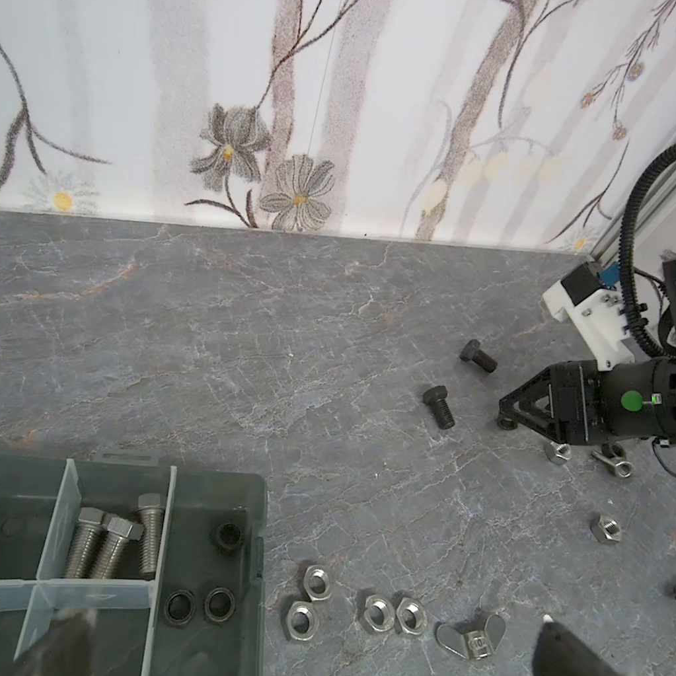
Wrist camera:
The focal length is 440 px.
If you cut the photo vertically between the silver screw located at column 149, row 500 and the matte black hex-head bolt located at column 436, row 396, would the matte black hex-head bolt located at column 436, row 396 be on the left-hand piece? -> no
Which would a lidar pulse from the camera bounce back from sooner: the matte black hex-head bolt located at column 436, row 396 or the silver screw located at column 149, row 500? -> the silver screw
Starting at the matte black hex-head bolt located at column 436, row 396 in the picture, which horizontal direction leads away from the silver screw located at column 149, row 500, right or left? -> right
Which would a lidar pulse from the camera bounce back from later: the matte black hex-head bolt located at column 436, row 396 or the silver screw located at column 149, row 500? -> the matte black hex-head bolt
